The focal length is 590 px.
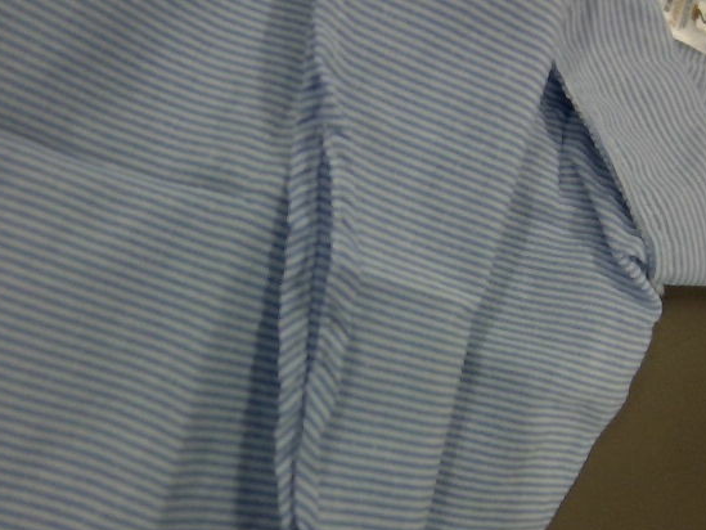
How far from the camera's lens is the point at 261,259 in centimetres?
14.5

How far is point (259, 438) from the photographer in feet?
0.472

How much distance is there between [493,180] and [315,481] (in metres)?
0.090

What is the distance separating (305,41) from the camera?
15.3cm

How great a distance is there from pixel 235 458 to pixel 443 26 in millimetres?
121

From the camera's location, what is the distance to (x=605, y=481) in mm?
187

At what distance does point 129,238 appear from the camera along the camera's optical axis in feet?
0.454

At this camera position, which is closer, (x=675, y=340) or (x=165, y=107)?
(x=165, y=107)

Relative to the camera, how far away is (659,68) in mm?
187

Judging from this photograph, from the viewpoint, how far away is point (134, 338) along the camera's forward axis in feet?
0.449

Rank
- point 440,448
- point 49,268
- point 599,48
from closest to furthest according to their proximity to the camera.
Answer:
point 49,268
point 440,448
point 599,48

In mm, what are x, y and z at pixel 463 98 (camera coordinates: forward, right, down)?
(159, 30, -45)

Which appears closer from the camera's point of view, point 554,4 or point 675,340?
point 554,4

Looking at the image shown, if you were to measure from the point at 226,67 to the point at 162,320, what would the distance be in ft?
0.211

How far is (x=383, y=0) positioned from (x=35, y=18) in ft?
0.269

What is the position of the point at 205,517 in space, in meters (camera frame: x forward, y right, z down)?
(0.141, -0.034, 0.059)

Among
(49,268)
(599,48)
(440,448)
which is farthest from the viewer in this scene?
(599,48)

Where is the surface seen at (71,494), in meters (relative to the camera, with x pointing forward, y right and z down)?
(0.131, -0.061, 0.050)

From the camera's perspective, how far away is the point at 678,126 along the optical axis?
186 mm

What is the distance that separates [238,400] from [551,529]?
10.8 centimetres

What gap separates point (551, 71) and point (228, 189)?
0.351 feet

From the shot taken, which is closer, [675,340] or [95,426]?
[95,426]

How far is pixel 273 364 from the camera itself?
0.473ft
